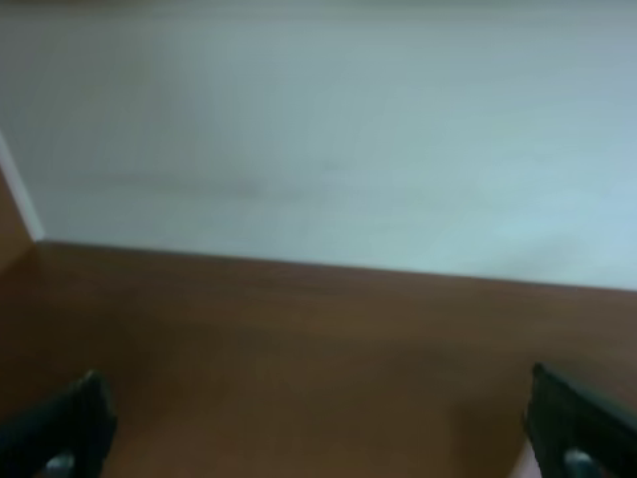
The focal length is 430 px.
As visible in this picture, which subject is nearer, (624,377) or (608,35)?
(608,35)

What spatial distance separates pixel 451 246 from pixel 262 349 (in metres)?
0.318

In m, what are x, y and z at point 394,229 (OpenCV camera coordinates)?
(0.114, -0.015, 0.644)

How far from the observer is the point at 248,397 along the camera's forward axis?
495mm

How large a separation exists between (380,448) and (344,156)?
0.362 metres

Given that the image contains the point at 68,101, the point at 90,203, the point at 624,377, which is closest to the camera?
the point at 624,377

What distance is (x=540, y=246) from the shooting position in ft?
2.060

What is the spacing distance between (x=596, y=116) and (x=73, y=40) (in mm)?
664

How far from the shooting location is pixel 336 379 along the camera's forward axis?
0.515m

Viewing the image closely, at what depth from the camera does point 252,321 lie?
23.38 inches

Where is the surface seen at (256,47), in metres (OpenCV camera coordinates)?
(-0.076, -0.235, 0.528)

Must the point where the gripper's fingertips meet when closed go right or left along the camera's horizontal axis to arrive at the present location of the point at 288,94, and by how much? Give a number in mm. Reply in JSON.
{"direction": "left", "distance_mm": 38}

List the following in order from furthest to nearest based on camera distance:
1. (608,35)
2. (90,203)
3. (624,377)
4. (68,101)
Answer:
(90,203) > (68,101) > (624,377) > (608,35)

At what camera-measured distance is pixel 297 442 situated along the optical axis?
44.9 centimetres

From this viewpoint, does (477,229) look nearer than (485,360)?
No

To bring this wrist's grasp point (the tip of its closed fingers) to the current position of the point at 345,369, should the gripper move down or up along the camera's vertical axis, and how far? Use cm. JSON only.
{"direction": "down", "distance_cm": 12.6}

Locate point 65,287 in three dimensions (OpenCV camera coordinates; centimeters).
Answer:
(-38.4, 7.4, 65.5)

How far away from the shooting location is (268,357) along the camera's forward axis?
54.3 cm

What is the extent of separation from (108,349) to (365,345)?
33.2cm

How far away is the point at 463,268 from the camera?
668 mm

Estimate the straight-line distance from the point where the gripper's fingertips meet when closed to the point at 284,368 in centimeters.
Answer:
45.3

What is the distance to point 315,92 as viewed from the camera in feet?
1.796

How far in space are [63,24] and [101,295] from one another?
368 mm

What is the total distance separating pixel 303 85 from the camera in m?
0.545

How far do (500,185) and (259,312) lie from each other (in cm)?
37.7

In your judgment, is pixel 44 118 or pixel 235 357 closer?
pixel 235 357

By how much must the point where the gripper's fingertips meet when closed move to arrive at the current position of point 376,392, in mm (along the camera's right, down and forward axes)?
(67, 144, 404)
